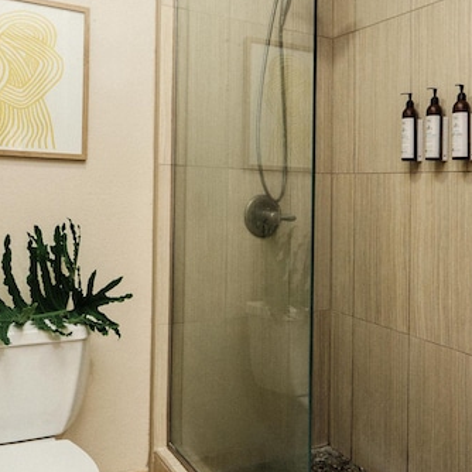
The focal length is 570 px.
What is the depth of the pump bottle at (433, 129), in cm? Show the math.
Edge pixels: (433, 87), (433, 161)
True span ≈ 27.0 cm
Span in the image = 161 - 87 = 74 px
Depth = focal length × true span / span in the image = 570 × 27.0 / 74 = 208.0 cm
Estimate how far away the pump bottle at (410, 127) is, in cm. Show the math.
Edge pixels: (409, 92), (409, 162)
True span ≈ 26.5 cm
Span in the image = 162 - 92 = 70 px
Depth = focal length × true span / span in the image = 570 × 26.5 / 70 = 215.8 cm
